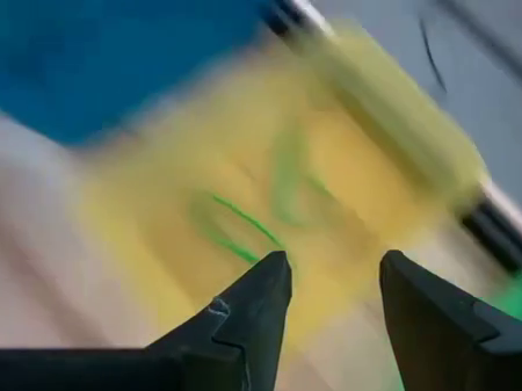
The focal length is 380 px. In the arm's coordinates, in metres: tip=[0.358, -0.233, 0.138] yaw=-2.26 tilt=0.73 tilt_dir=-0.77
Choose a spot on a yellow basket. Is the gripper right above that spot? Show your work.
Yellow basket: at (224, 175)
Going straight down, the gripper lands at: (305, 313)
Error right in the picture ≈ -0.056 m
Error up in the picture ≈ 0.090 m
Picture right, in the arm's axes = (cos(yaw), sin(yaw)) = (cos(-2.26), sin(-2.26)) = (-0.636, -0.772)
Picture up, in the arm's axes = (-sin(yaw), cos(yaw)) = (0.772, -0.636)
Move = error right · picture right + error up · picture up = -0.056 · (-0.636, -0.772) + 0.090 · (0.772, -0.636) = (0.105, -0.014) m
New position = tip + move = (0.358, -0.233) + (0.105, -0.014) = (0.463, -0.247) m
Distance to move = √(0.105² + (-0.014)²) = 0.106 m
Lined up (within 0.02 m)? 0.106 ≥ 0.02, so no
